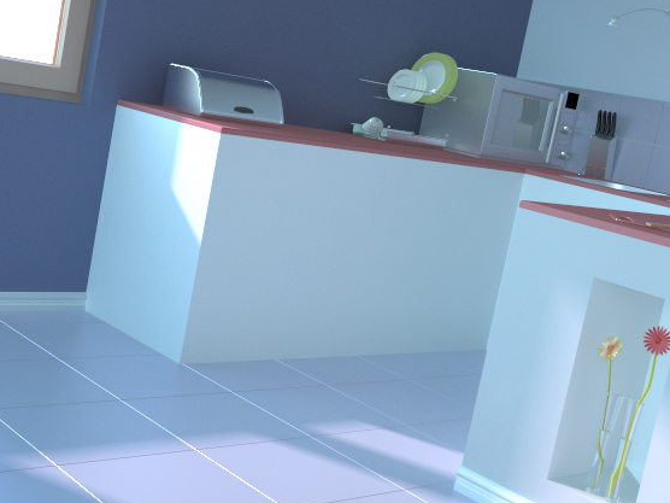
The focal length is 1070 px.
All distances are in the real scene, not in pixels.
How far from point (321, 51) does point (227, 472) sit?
2131 millimetres

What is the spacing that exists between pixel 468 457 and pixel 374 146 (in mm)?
1396

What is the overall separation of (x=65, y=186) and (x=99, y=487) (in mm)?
1527

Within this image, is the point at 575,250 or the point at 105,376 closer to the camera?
the point at 575,250

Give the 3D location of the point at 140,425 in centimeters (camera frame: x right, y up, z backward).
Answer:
(-50, -44, -273)

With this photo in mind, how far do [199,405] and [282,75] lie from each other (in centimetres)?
159

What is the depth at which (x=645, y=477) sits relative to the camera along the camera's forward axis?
7.80 ft

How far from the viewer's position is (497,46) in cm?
492

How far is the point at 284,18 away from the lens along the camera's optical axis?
4041mm

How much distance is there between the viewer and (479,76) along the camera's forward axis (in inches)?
175

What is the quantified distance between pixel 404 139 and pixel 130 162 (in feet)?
4.02

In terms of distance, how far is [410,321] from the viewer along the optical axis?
4.04 metres

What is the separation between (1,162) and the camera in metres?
3.40

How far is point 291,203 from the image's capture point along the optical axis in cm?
348

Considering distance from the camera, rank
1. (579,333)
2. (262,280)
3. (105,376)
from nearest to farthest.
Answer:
(579,333), (105,376), (262,280)

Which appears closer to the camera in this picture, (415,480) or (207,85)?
(415,480)

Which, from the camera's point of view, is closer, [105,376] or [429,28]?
[105,376]

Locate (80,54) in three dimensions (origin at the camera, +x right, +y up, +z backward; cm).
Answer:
(-86, 66, -354)

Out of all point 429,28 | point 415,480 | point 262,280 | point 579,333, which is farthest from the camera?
point 429,28

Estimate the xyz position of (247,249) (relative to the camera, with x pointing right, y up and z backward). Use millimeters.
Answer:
(-279, 8, -3403)

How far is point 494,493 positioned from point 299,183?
1.27 metres

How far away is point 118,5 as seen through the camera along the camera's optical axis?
140 inches

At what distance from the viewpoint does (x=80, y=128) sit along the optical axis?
11.7ft
